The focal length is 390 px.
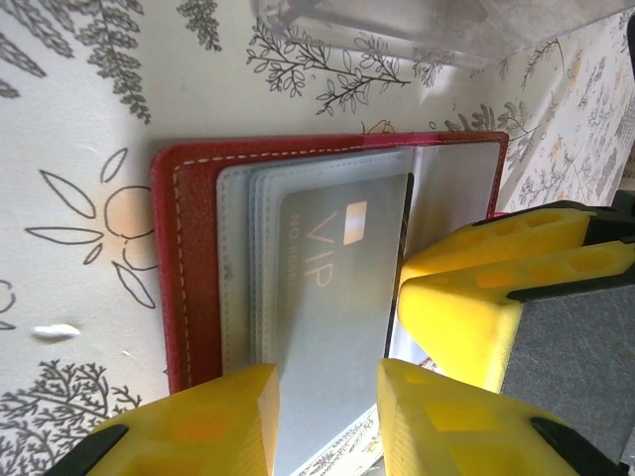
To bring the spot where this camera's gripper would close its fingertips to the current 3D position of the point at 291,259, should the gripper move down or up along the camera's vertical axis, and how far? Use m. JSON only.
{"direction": "up", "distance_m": 0.029}

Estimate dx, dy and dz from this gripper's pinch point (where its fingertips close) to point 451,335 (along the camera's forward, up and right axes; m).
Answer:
(0.014, 0.007, 0.035)

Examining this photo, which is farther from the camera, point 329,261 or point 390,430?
point 329,261

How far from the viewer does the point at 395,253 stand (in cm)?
12.9

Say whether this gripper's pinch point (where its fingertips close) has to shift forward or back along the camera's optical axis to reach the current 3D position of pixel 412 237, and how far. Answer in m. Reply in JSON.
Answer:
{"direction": "forward", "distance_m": 0.041}

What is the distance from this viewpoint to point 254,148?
0.08m

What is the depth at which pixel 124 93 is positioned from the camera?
0.06 meters

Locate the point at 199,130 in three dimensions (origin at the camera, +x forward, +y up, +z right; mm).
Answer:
(75, 21, -24)

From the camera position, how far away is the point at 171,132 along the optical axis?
0.07 meters

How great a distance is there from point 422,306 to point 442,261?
24 mm

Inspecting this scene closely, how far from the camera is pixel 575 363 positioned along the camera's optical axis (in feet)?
0.31

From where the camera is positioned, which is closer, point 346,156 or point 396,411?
point 396,411

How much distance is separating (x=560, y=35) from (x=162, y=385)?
0.24 meters

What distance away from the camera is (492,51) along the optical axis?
0.15m

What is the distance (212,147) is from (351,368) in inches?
3.41

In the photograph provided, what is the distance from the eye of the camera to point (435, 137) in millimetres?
134

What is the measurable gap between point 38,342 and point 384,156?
3.50 inches

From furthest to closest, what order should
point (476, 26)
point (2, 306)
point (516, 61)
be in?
point (516, 61) → point (476, 26) → point (2, 306)

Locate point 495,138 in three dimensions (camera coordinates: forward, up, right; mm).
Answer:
(165, 43, 75)

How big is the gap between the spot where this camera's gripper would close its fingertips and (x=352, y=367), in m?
0.04

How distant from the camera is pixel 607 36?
26.7 cm

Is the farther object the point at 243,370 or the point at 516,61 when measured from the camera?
the point at 516,61

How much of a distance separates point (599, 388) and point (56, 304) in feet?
0.40

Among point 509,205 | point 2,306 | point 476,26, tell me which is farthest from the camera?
point 509,205

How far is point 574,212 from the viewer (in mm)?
130

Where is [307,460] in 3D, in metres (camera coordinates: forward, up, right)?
(0.126, -0.073, -0.005)

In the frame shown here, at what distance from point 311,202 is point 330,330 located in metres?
0.04
